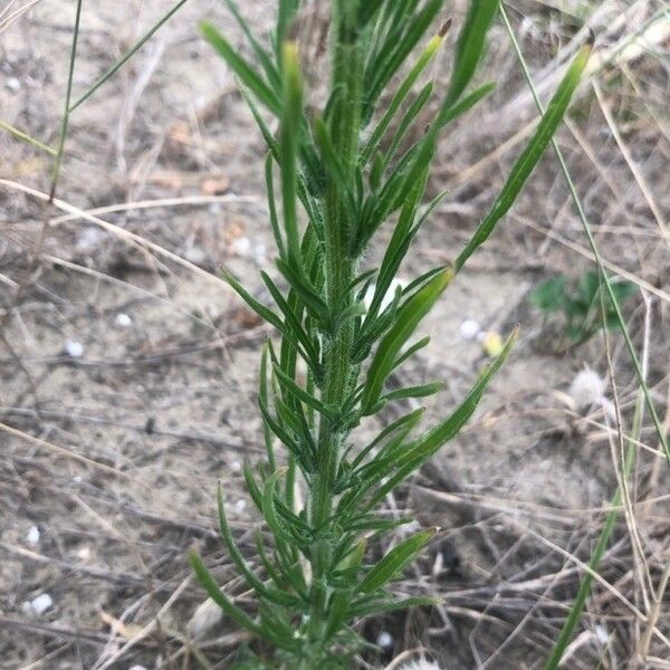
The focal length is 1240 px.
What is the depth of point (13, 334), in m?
0.520
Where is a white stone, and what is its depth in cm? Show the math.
Location: (388, 296)
Opposite edges: (364, 303), (407, 281)
Size in the image = √((407 - 364)² + (303 - 281)²) = 48 px
True size ≈ 1.9 cm
Distance = focal length × true size / size in the image = 1240 × 1.9 / 48 = 49.1 cm
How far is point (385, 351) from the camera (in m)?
0.312
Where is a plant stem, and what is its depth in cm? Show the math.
Location: (341, 329)
Opposite edges: (318, 651), (341, 17)
Size in the image = √((341 - 318)² + (651 - 17)²) = 634 px
True size ≈ 16.1 cm
Distance = focal length × true size / size in the image = 1240 × 16.1 / 634 = 31.5 cm
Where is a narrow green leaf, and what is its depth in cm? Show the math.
Location: (290, 150)
Opposite edges: (290, 42), (297, 270)
Size in the image = √((297 - 290)² + (270 - 42)²) = 228 px
True size ≈ 4.7 cm
Distance = focal length × true size / size in the image = 1240 × 4.7 / 228 = 25.6 cm
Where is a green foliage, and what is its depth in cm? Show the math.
Location: (582, 304)
Opposite edges: (530, 300), (633, 295)
Size in the image = √((633 - 530)² + (300 - 295)²) = 103 px
True size ≈ 4.6 cm
Distance = focal length × true size / size in the image = 1240 × 4.6 / 103 = 55.4 cm
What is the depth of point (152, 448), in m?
0.499
